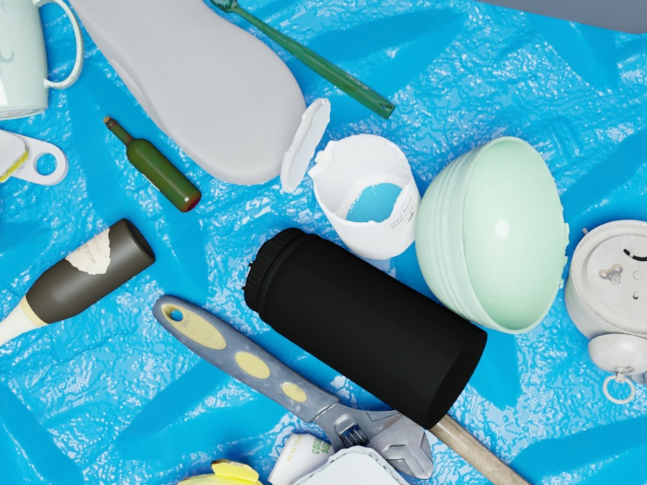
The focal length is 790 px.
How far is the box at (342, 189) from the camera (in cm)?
60.4
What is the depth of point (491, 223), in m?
0.589
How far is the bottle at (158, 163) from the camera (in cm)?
67.4
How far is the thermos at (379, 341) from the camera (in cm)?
62.1
